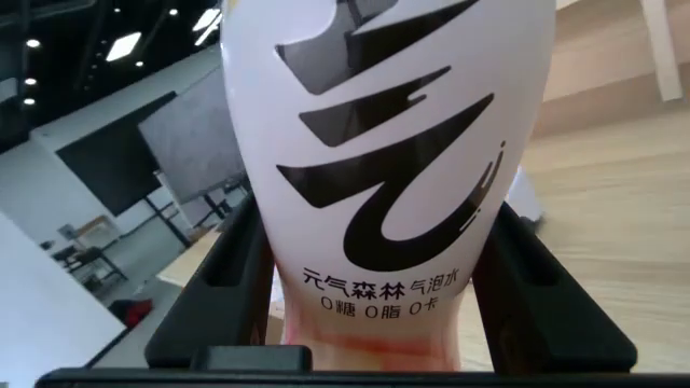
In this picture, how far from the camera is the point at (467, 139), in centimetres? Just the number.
6.4
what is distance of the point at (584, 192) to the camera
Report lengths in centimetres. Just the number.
39.4
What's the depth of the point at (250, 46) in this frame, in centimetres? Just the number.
6.1
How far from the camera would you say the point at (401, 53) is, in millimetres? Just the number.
55
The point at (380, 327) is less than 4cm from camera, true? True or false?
false
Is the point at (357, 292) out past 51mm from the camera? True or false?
true
